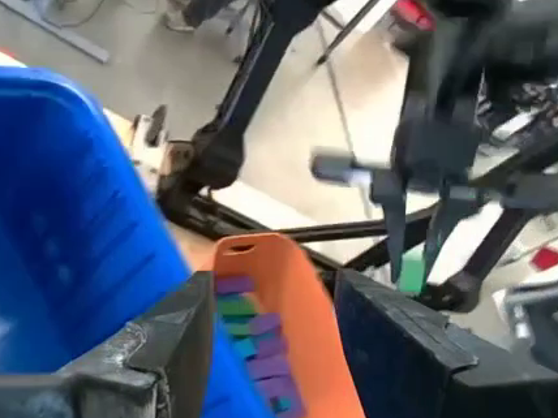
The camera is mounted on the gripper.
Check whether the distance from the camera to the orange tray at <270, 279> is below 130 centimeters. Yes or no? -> Yes
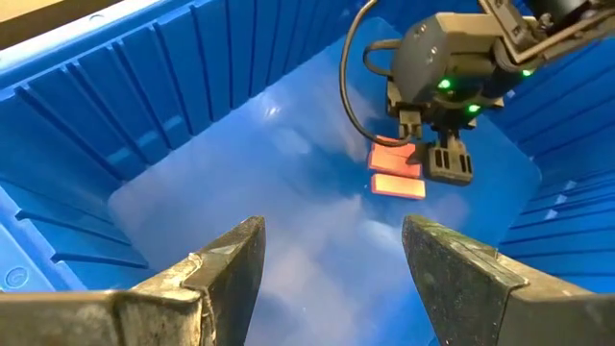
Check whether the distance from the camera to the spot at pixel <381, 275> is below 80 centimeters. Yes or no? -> Yes
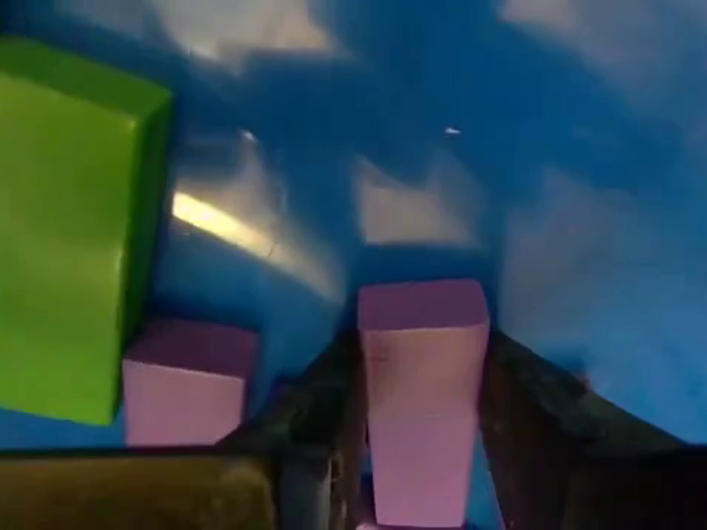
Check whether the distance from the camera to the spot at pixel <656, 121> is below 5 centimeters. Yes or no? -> No
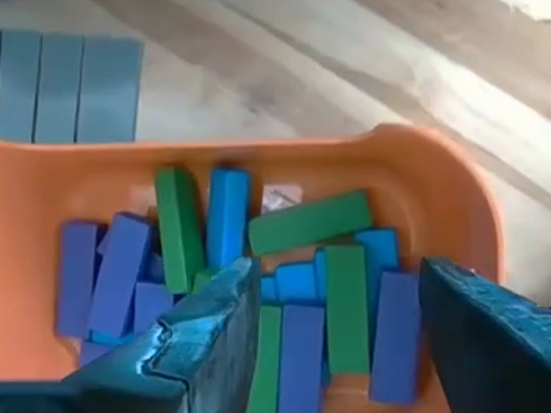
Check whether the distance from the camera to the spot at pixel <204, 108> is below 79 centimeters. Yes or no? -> Yes
